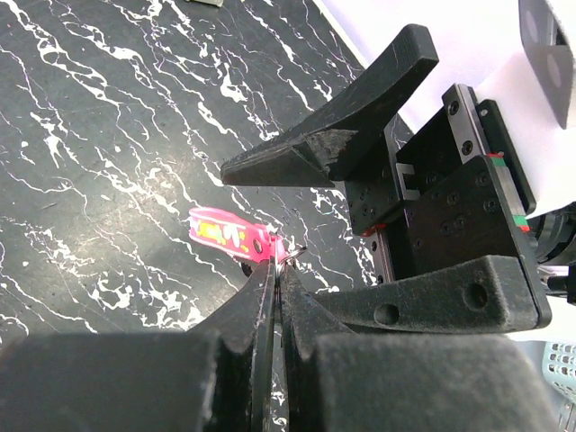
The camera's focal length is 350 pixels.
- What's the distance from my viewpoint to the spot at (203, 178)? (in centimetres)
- Close to 45.6 centimetres.
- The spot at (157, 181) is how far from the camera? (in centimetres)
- The depth is 42.9 centimetres.
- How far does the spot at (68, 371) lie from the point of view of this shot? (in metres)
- I'd say 0.031 metres.
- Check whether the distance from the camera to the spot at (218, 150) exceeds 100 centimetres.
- No
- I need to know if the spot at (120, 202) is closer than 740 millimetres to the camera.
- Yes
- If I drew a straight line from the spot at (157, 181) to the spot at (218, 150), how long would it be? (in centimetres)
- My estimate is 9.1 centimetres.
